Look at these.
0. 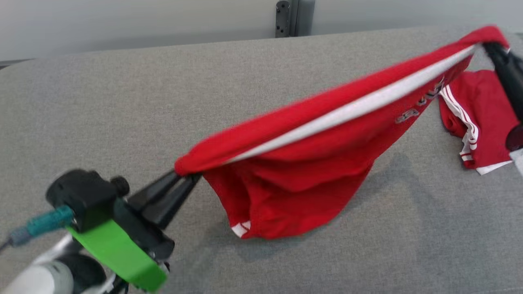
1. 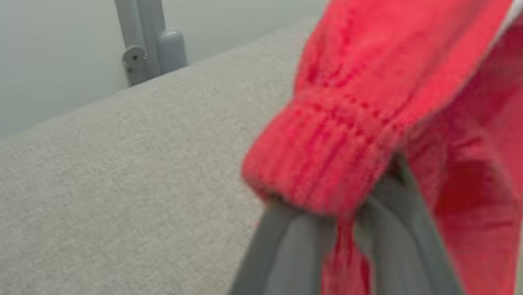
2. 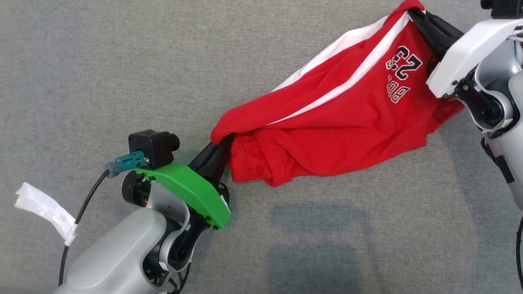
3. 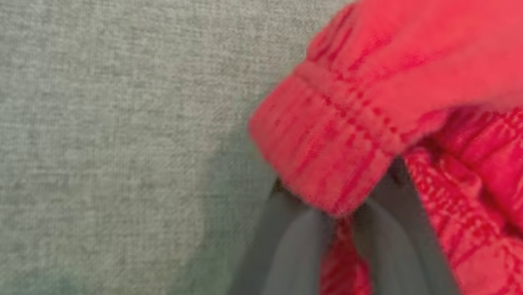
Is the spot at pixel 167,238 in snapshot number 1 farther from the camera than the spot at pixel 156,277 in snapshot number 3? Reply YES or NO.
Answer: YES
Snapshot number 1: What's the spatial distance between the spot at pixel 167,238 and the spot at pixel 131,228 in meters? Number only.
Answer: 0.027
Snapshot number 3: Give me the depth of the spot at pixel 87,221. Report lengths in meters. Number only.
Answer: 0.104
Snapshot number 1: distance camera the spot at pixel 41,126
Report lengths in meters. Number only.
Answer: 0.479
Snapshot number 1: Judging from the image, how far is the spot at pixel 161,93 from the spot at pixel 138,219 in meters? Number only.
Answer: 0.156
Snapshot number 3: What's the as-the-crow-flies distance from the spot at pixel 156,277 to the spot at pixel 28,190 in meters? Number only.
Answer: 0.031
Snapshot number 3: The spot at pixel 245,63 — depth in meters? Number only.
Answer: 0.122
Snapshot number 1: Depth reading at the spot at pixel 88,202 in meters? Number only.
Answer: 0.383
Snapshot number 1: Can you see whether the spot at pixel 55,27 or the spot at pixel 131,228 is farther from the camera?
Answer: spot at pixel 55,27
